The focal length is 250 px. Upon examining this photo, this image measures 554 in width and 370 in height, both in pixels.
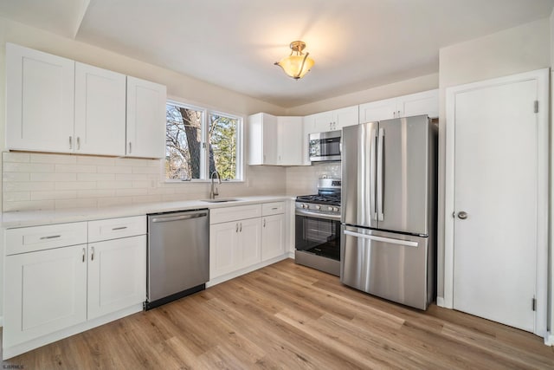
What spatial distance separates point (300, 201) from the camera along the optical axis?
360cm

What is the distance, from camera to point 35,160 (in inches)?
87.4

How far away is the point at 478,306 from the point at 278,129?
132 inches

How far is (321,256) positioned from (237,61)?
265cm

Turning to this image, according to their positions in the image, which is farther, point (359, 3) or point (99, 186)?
point (99, 186)

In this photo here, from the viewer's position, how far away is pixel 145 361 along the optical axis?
67.2 inches

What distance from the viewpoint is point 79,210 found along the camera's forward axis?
2.25 meters

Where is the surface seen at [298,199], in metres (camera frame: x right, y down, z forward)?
(0.31, 0.22, 3.64)

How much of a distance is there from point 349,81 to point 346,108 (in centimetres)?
36

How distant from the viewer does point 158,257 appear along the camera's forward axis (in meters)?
2.40

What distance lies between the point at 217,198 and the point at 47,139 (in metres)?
1.95

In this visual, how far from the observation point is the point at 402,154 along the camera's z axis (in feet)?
8.18

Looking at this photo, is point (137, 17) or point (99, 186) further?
point (99, 186)

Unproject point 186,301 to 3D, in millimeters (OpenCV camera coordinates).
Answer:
(-932, 1196, 2562)

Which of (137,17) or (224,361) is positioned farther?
(137,17)

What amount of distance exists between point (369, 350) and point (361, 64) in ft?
9.36

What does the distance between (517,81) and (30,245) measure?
4.05 metres

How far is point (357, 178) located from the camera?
9.14 feet

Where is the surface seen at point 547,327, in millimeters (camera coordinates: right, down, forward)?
(2153, 1130, 1979)

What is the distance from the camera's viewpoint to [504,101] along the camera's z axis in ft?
7.18

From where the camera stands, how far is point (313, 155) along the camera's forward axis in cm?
394
